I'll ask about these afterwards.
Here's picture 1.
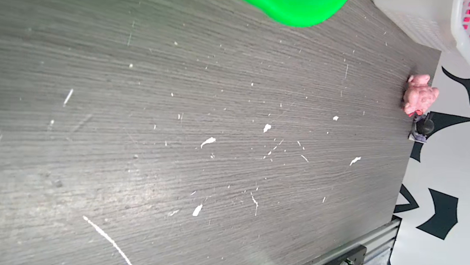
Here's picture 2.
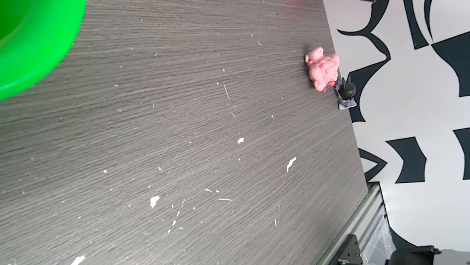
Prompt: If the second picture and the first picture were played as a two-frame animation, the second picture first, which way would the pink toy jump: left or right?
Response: Right

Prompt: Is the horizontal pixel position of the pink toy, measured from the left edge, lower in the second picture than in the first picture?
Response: Yes

